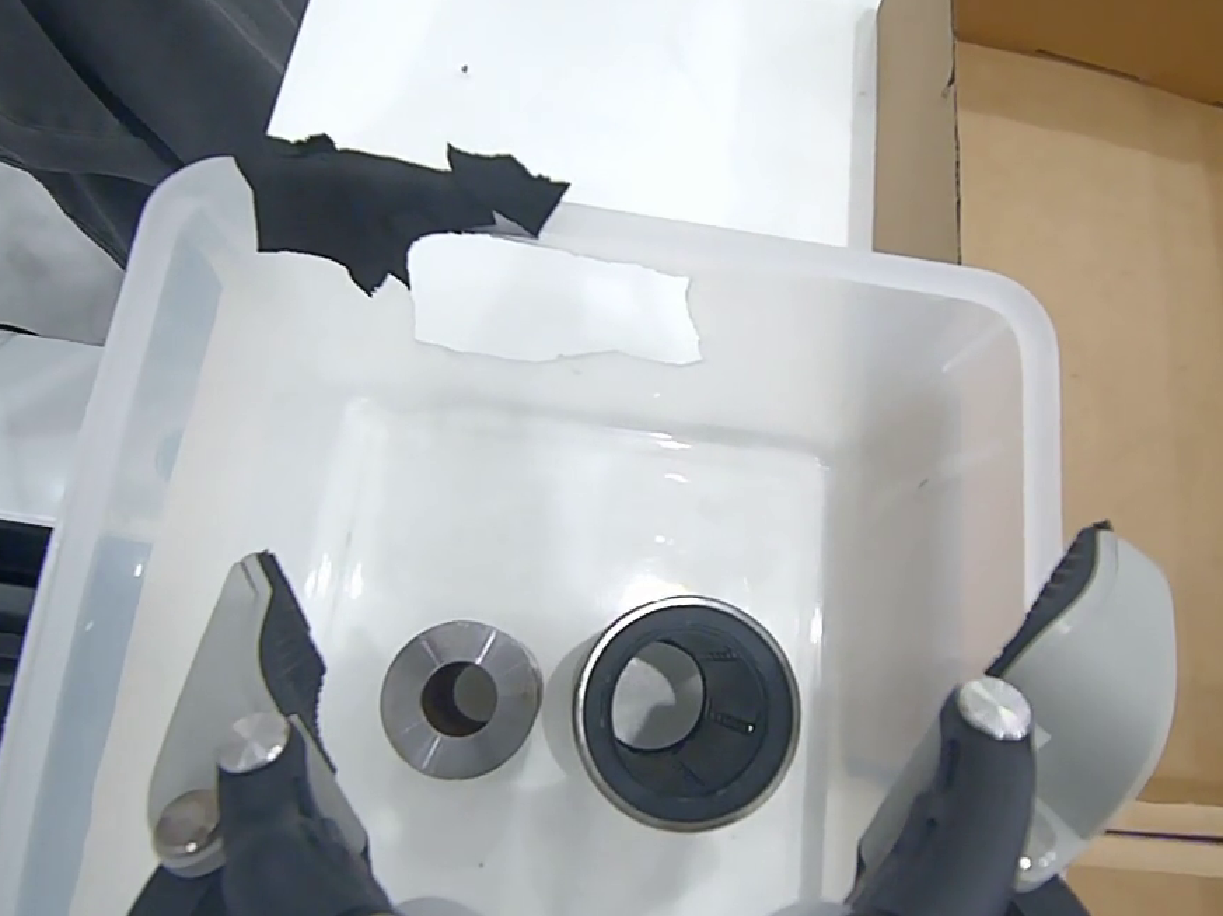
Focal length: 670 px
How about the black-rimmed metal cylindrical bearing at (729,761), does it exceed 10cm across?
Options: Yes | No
No
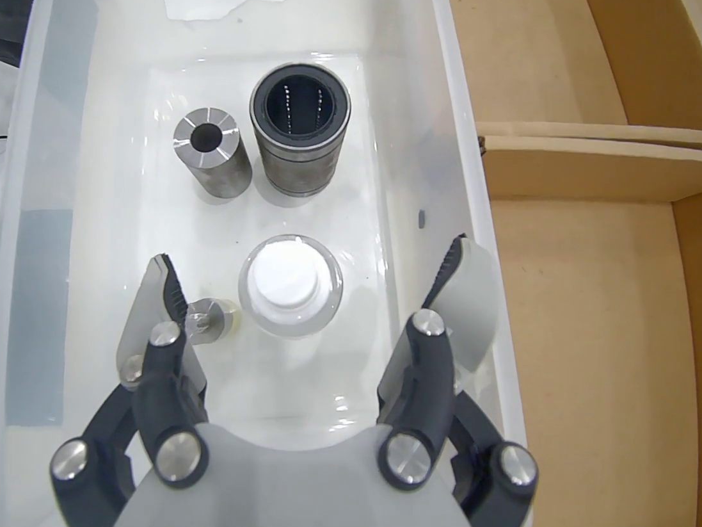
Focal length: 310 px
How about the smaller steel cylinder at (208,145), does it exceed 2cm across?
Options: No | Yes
Yes
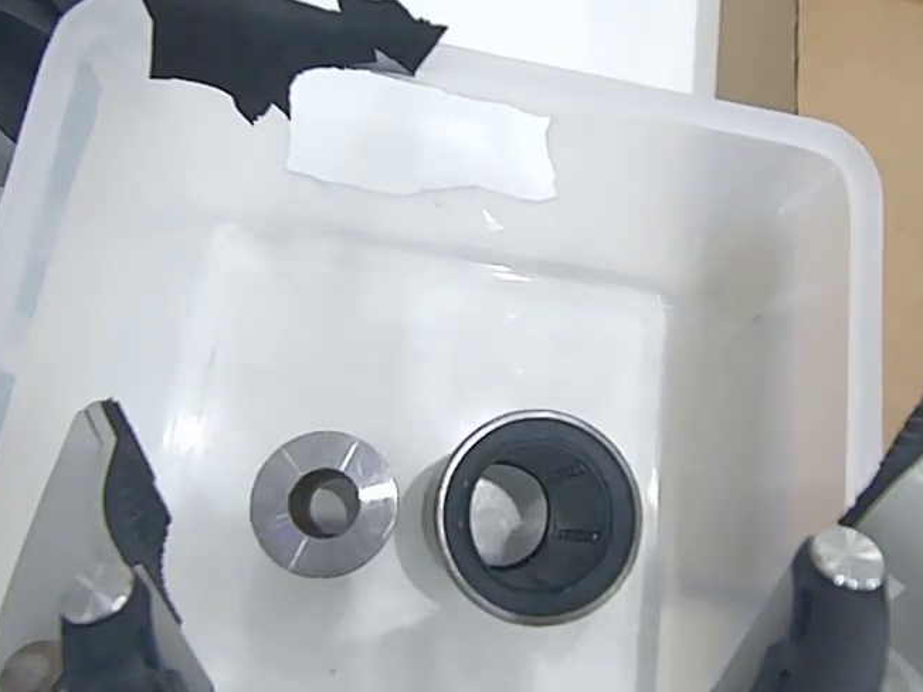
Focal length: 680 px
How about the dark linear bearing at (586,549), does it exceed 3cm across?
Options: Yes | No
Yes
